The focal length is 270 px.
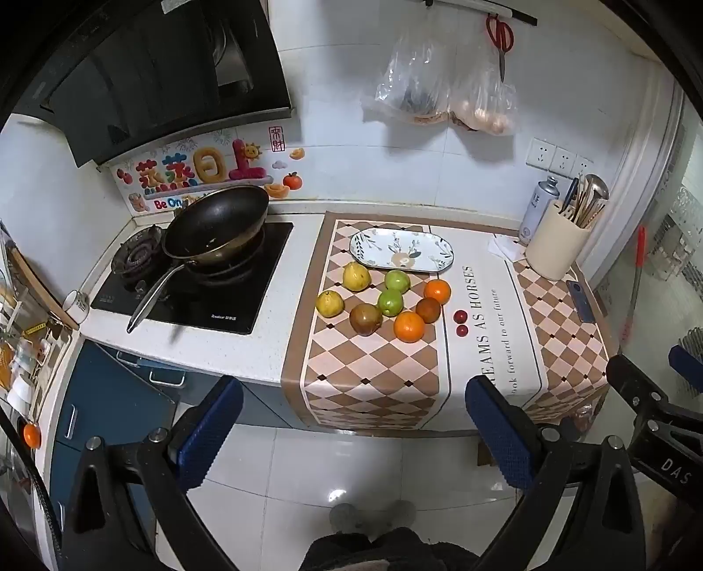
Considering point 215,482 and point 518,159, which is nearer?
point 518,159

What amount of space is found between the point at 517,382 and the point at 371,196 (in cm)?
65.5

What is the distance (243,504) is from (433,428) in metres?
0.95

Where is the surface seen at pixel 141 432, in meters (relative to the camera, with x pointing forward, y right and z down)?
(0.813, -0.949, 0.601)

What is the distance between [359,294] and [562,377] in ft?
1.75

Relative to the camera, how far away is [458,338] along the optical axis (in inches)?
21.48

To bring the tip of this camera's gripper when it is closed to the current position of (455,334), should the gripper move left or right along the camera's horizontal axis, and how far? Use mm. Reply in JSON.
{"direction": "right", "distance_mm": 224}

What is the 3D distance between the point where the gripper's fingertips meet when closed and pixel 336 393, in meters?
0.40

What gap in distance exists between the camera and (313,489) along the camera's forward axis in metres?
0.95

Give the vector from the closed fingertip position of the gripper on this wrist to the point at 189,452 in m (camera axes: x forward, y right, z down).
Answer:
(-0.070, -0.049, 0.012)

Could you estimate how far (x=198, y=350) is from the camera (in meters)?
0.54

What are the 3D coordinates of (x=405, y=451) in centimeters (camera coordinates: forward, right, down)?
(106.4, 23.8, 69.4)

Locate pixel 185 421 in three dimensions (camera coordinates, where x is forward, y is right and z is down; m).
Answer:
(0.071, -0.056, 0.041)

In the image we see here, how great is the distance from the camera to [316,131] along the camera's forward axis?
627 mm

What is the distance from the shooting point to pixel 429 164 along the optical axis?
0.68 m

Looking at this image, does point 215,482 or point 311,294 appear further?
point 215,482

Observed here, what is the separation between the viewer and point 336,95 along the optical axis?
536 millimetres

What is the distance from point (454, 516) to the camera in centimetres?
84.3

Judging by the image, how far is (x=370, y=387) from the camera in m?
0.49

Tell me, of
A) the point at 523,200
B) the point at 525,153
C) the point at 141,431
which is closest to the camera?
the point at 525,153

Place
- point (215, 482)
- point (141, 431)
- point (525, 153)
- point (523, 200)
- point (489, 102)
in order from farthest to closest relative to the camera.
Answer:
point (215, 482), point (141, 431), point (523, 200), point (525, 153), point (489, 102)

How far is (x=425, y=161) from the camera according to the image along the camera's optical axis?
0.67m

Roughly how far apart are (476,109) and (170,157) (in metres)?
0.93

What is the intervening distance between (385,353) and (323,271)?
0.27m

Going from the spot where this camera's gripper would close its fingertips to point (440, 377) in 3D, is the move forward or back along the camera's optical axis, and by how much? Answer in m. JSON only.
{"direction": "forward", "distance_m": 0.363}

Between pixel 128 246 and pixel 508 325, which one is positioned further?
pixel 128 246

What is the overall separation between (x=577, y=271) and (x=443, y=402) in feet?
2.20
